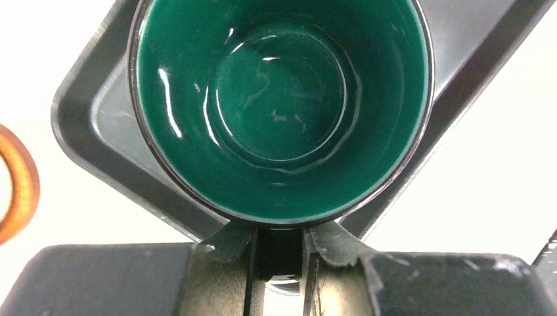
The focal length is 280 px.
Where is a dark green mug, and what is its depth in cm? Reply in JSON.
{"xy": [281, 85], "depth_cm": 13.2}
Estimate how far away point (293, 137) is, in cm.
13.6
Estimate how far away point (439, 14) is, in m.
0.22
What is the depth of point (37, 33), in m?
0.20
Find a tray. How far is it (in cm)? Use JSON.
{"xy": [480, 29], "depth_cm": 22.5}
